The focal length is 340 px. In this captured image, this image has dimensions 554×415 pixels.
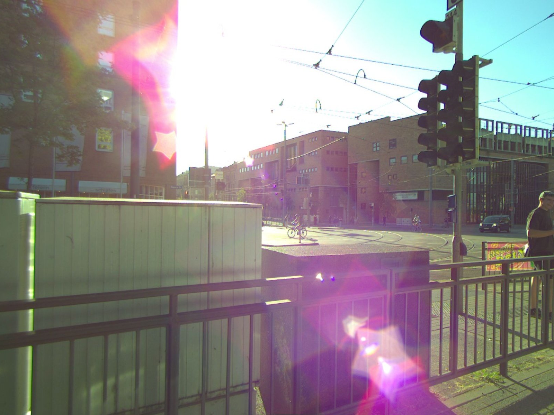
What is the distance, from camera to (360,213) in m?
73.8

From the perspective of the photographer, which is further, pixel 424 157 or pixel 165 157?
pixel 165 157

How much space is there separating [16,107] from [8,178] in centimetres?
1461

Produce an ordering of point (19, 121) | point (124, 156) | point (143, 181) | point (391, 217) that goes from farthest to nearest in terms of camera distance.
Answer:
point (391, 217) > point (143, 181) > point (124, 156) > point (19, 121)

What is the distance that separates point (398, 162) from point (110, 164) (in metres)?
54.9

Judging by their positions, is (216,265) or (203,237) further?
(203,237)

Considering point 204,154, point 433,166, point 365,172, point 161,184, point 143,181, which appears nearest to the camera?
point 433,166

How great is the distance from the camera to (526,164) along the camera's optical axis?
214 ft

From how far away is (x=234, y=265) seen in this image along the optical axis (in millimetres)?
9918

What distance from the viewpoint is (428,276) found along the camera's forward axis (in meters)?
8.45

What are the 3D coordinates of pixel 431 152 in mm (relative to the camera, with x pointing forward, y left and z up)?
(5123, -2367, 804)

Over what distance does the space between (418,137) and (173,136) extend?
997 inches

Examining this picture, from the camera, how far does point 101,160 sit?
25670 millimetres

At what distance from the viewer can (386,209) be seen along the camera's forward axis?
6232 cm

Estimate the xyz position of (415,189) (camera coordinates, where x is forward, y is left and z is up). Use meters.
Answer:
(63.72, -26.31, 3.28)

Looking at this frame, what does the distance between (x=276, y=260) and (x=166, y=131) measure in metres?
20.4

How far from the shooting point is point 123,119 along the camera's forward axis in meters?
13.4

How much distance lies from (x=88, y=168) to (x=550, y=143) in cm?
8874

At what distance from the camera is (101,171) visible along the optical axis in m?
25.7

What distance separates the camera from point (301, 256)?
1225 cm

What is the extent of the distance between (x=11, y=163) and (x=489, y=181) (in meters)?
70.7

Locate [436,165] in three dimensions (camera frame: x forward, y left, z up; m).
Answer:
(5.16, -2.46, 0.62)

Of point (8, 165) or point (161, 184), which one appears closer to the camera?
point (8, 165)
